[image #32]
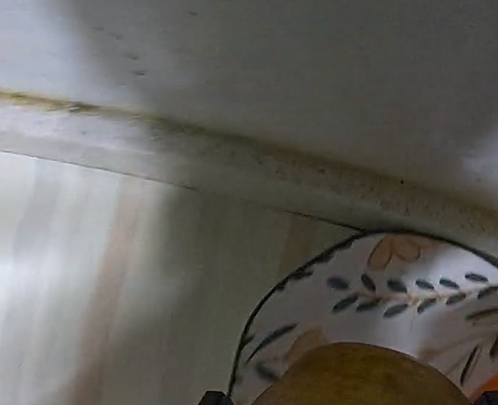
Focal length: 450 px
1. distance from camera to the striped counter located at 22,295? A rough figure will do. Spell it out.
One hundred eighty-six millimetres
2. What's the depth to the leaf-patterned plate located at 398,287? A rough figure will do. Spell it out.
One hundred ninety-one millimetres
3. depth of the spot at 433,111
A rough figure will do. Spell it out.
One hundred eighteen millimetres
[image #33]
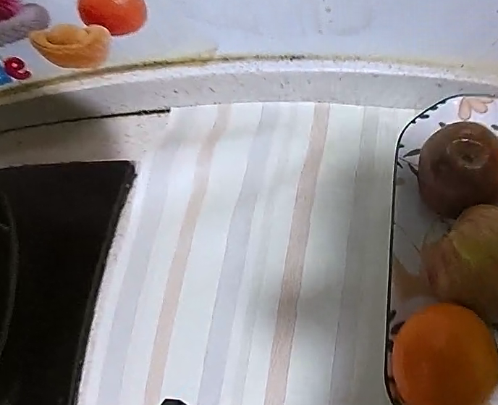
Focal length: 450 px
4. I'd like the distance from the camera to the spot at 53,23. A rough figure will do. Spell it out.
Three hundred forty-four millimetres
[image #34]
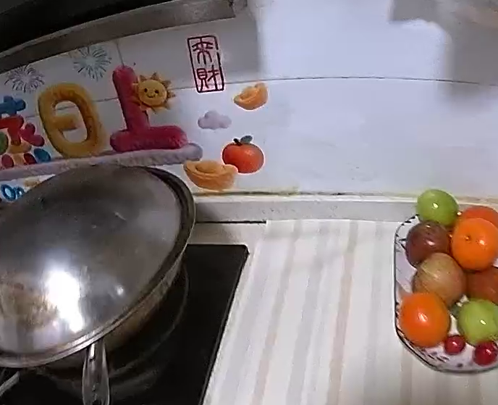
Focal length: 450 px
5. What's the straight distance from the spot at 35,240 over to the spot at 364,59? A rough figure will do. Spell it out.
Four hundred thirty-seven millimetres
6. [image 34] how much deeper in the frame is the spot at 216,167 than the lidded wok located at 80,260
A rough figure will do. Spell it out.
Two hundred fifty millimetres
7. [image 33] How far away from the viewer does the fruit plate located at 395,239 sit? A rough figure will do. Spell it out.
Two hundred sixty-seven millimetres
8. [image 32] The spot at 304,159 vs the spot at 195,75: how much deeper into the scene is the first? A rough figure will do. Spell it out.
Thirty-two millimetres
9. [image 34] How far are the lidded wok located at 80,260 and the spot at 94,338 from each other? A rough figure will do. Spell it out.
Ninety-one millimetres
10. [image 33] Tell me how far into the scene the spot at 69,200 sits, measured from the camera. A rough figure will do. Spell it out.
Three hundred seventy-seven millimetres
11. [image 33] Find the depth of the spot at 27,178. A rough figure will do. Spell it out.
Four hundred nine millimetres
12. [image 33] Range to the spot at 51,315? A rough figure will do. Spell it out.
Three hundred twenty-five millimetres
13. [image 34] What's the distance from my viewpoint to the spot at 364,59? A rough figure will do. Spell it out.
Five hundred twenty-seven millimetres
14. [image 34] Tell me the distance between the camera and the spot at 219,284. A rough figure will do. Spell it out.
Six hundred nineteen millimetres
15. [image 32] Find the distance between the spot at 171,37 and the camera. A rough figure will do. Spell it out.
One hundred nineteen millimetres
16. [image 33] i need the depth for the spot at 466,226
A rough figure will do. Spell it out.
Two hundred twenty-one millimetres
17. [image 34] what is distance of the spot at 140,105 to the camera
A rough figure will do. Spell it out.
Six hundred forty-nine millimetres
